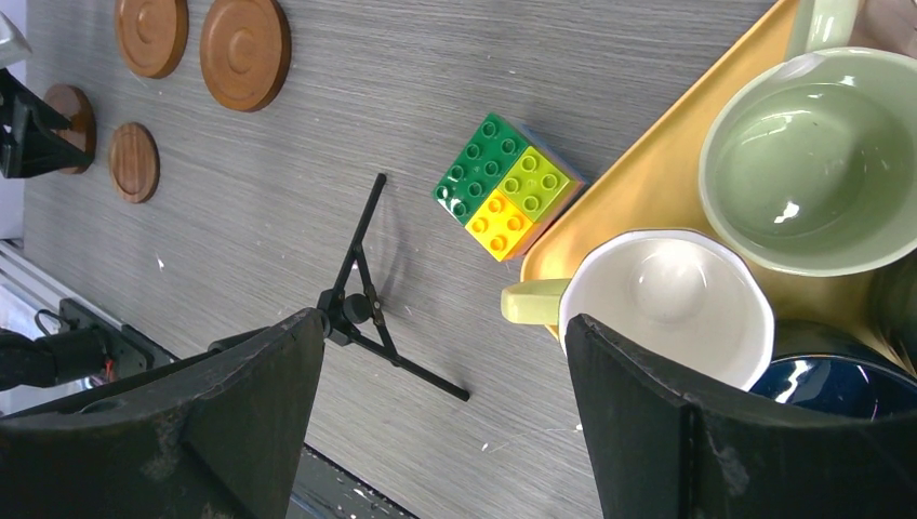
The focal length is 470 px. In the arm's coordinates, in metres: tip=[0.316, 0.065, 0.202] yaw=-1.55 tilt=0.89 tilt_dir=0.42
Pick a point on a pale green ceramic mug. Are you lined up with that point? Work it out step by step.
Pale green ceramic mug: at (807, 154)
Where the gripper would land, going straight down: (531, 287)
Gap right in the image ≈ 0.129 m
Gap up in the image ≈ 0.069 m
Image right, in the arm's axes = (cos(yaw), sin(yaw)) = (cos(-1.55), sin(-1.55)) = (0.021, -1.000)
Image up, in the arm's axes = (-sin(yaw), cos(yaw)) = (1.000, 0.021)
Move = gap right × image right + gap up × image up = 0.129 × (0.021, -1.000) + 0.069 × (1.000, 0.021) = (0.072, -0.128) m
New position = tip + move = (0.316, 0.065) + (0.072, -0.128) = (0.388, -0.063) m
Distance to move = √(0.072² + (-0.128)²) = 0.147 m
Lined up (within 0.02 m)? 0.147 ≥ 0.02, so no
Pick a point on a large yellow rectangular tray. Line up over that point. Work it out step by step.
Large yellow rectangular tray: at (645, 197)
Where the gripper would land, going straight down: (531, 287)
Gap right in the image ≈ 0.048 m
Gap up in the image ≈ 0.050 m
Image right, in the arm's axes = (cos(yaw), sin(yaw)) = (cos(-1.55), sin(-1.55)) = (0.021, -1.000)
Image up, in the arm's axes = (-sin(yaw), cos(yaw)) = (1.000, 0.021)
Move = gap right × image right + gap up × image up = 0.048 × (0.021, -1.000) + 0.050 × (1.000, 0.021) = (0.051, -0.047) m
New position = tip + move = (0.316, 0.065) + (0.051, -0.047) = (0.367, 0.018) m
Distance to move = √(0.051² + (-0.047)²) = 0.069 m
Lined up to begin with (within 0.02 m)? 0.069 ≥ 0.02, so no
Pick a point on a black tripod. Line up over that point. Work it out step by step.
Black tripod: at (348, 310)
Where the gripper would land, going straight down: (531, 287)
Gap right in the image ≈ -0.142 m
Gap up in the image ≈ -0.027 m
Image right, in the arm's axes = (cos(yaw), sin(yaw)) = (cos(-1.55), sin(-1.55)) = (0.021, -1.000)
Image up, in the arm's axes = (-sin(yaw), cos(yaw)) = (1.000, 0.021)
Move = gap right × image right + gap up × image up = -0.142 × (0.021, -1.000) + (-0.027) × (1.000, 0.021) = (-0.030, 0.141) m
New position = tip + move = (0.316, 0.065) + (-0.030, 0.141) = (0.286, 0.206) m
Distance to move = √((-0.030)² + 0.141²) = 0.144 m
Lined up to begin with (within 0.02 m)? 0.144 ≥ 0.02, so no
